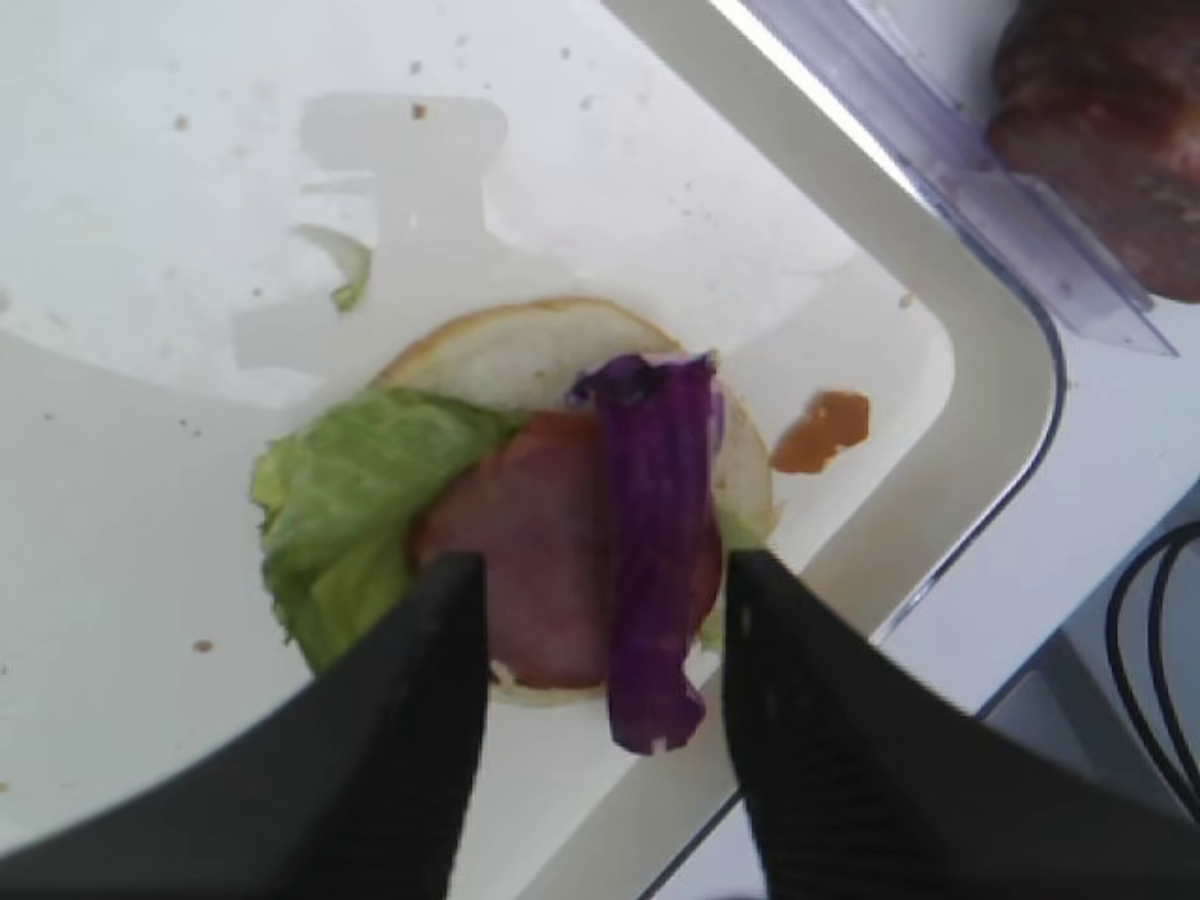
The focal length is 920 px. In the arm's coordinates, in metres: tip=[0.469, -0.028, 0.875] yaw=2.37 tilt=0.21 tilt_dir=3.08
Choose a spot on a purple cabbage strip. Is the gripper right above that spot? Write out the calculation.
Purple cabbage strip: at (660, 411)
Where the gripper would land: (560, 488)
Error right in the image: about 0.018 m
Error up in the image: about 0.016 m
Image right, in the arm's axes = (cos(yaw), sin(yaw)) = (cos(2.37), sin(2.37)) = (-0.717, 0.697)
Image up, in the arm's axes = (-sin(yaw), cos(yaw)) = (-0.697, -0.717)
Move = error right * image right + error up * image up = 0.018 * (-0.717, 0.697) + 0.016 * (-0.697, -0.717) = (-0.024, 0.001) m
New position = tip + move = (0.469, -0.028) + (-0.024, 0.001) = (0.445, -0.027) m
Length of the move = sqrt((-0.024)^2 + 0.001^2) = 0.024 m
Lined up (within 0.02 m)? 0.024 >= 0.02, so no
